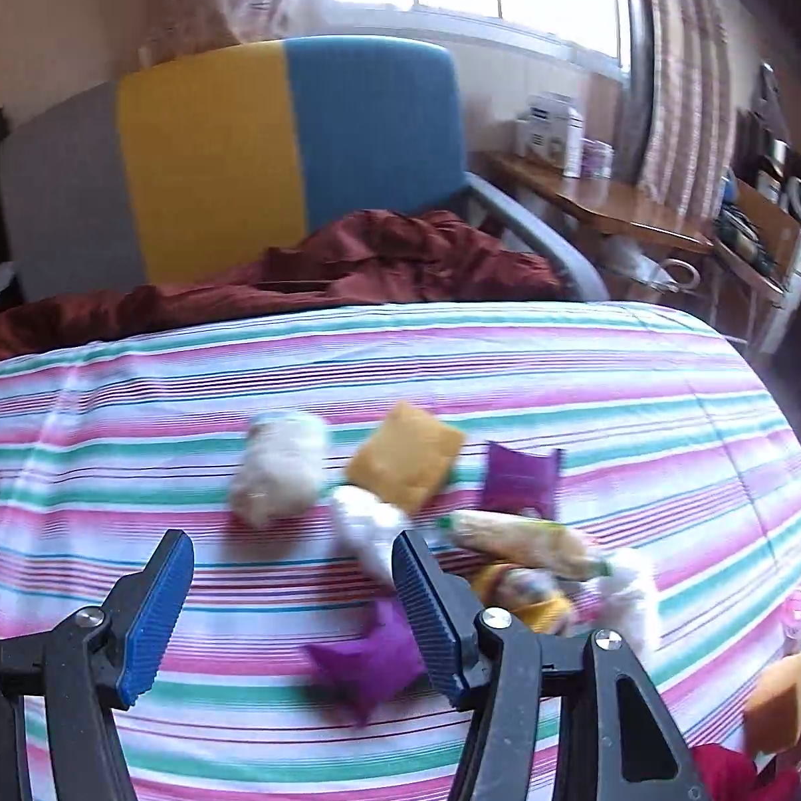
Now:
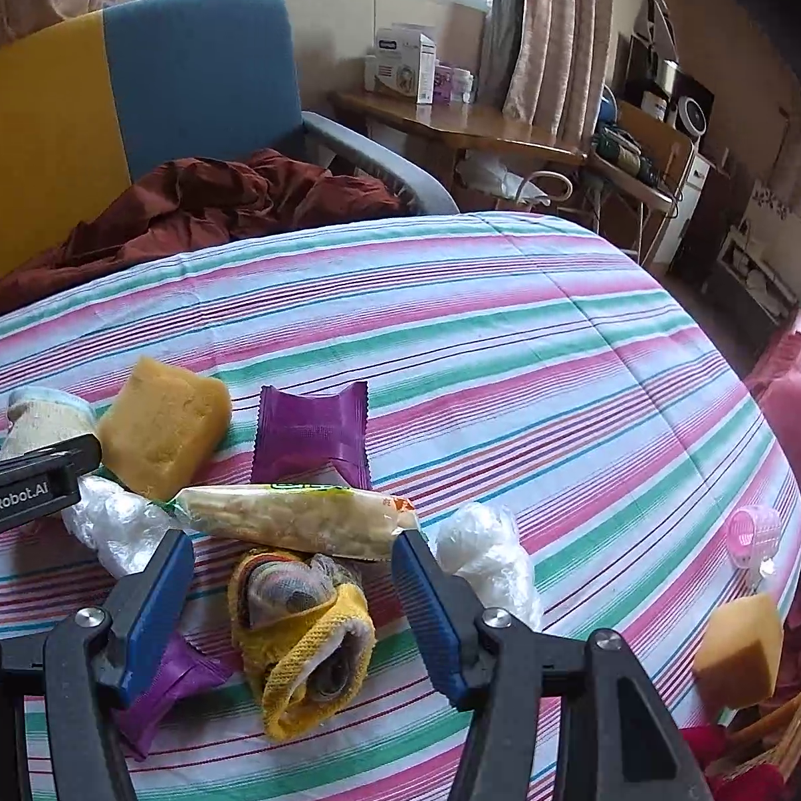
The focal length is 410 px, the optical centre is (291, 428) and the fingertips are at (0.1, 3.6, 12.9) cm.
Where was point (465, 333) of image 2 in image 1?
[619, 418]
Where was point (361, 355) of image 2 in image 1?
[547, 425]
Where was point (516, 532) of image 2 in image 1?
[652, 572]
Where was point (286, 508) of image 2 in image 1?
[524, 533]
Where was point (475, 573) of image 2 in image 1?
[623, 597]
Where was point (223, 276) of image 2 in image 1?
[435, 335]
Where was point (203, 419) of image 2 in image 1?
[447, 459]
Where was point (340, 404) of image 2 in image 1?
[547, 463]
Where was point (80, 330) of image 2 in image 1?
[306, 356]
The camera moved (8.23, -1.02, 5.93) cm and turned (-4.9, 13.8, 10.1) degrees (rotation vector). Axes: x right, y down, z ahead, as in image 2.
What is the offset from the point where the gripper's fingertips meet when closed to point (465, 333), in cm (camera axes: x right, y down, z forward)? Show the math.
Match in image 1: (619, 418)
Lens distortion: too large to triangulate
Depth ~ 27.5 cm
Right of the camera ~ 12.7 cm
Down from the camera ~ -7.0 cm
From the fingertips = (right, down, depth) - fingertips = (12.7, -7.0, 27.5) - (0.1, 3.6, 12.9) = (12.6, -10.6, 14.6) cm
Would closing now pinch that exact spot? no
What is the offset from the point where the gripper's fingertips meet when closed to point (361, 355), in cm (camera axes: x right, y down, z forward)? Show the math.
Match in image 1: (547, 425)
Lens distortion: too large to triangulate
Depth ~ 26.3 cm
Right of the camera ~ 4.6 cm
Down from the camera ~ -4.8 cm
From the fingertips = (right, down, depth) - fingertips = (4.6, -4.8, 26.3) - (0.1, 3.6, 12.9) = (4.5, -8.4, 13.4) cm
Would closing now pinch that exact spot? no
